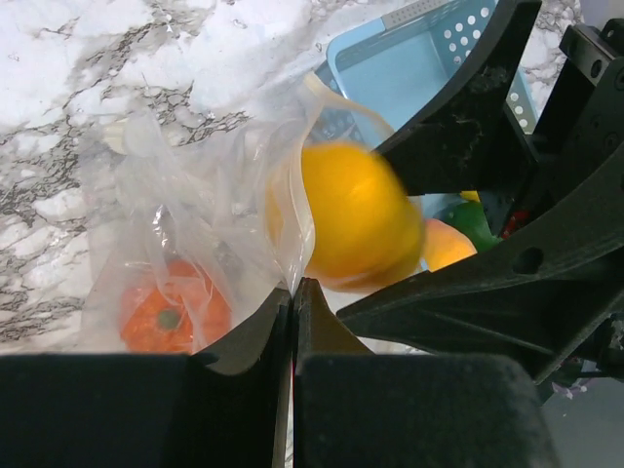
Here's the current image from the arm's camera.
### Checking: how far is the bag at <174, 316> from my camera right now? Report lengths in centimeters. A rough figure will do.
29 cm

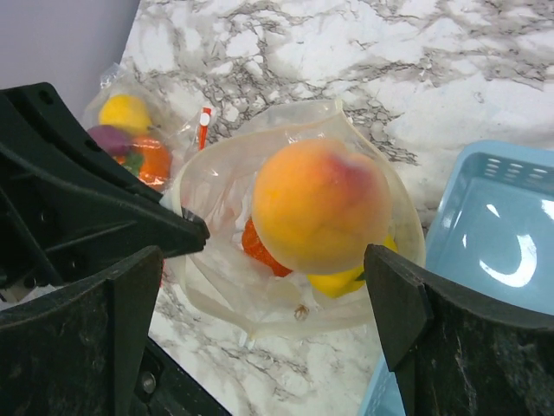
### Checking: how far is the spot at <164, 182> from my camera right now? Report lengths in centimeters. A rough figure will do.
48 cm

